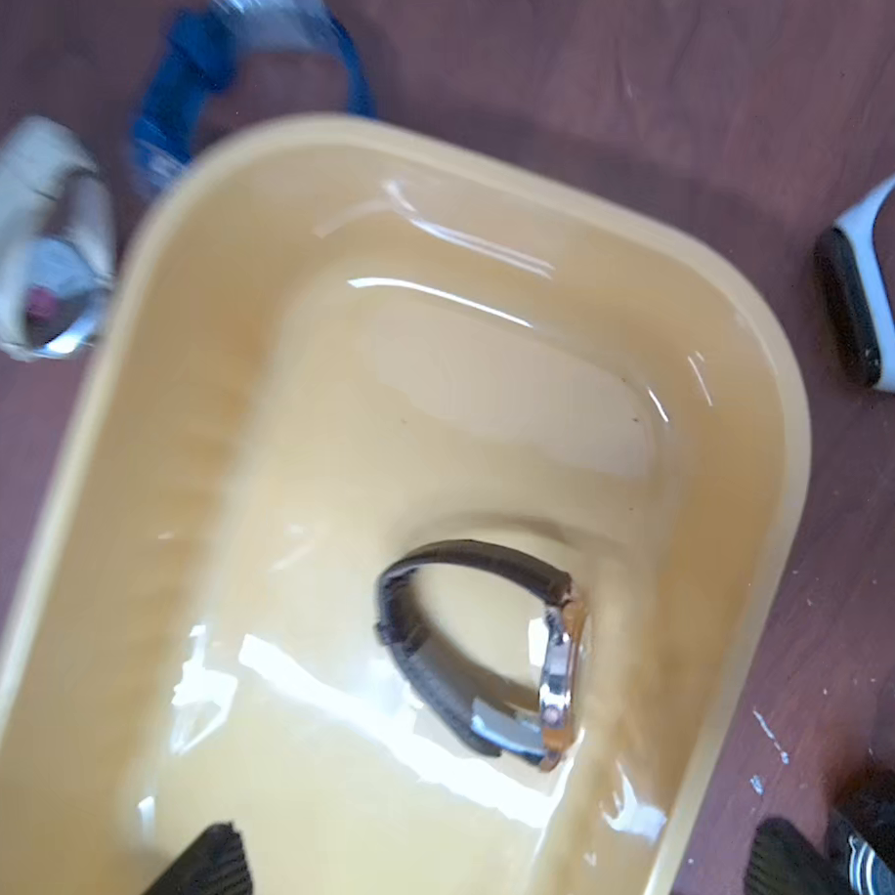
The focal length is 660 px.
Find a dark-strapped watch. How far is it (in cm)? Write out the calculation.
Location: (465, 692)
Edges: (379, 639), (577, 661)
Apparent size = sqrt((577 - 379)**2 + (661 - 639)**2) = 199 px
Actual size ~ 5.8 cm
Depth = focal length * actual size / apparent size = 660 * 5.8 / 199 = 19.2 cm
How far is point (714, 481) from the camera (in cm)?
19.7
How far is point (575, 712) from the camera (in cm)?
20.7
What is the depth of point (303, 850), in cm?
21.2
